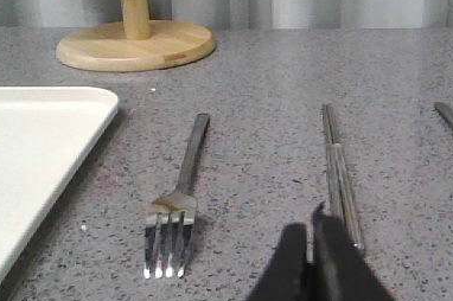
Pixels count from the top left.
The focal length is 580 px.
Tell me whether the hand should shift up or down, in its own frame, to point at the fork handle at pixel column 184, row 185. down
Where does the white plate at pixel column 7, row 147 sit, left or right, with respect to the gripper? left
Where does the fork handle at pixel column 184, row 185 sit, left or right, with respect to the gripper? left
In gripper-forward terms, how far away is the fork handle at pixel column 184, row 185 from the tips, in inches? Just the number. 8
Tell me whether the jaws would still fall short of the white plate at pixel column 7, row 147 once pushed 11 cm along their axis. Yes
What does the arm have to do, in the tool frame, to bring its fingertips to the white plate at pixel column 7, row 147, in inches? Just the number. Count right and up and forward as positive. (-8, -4, 10)
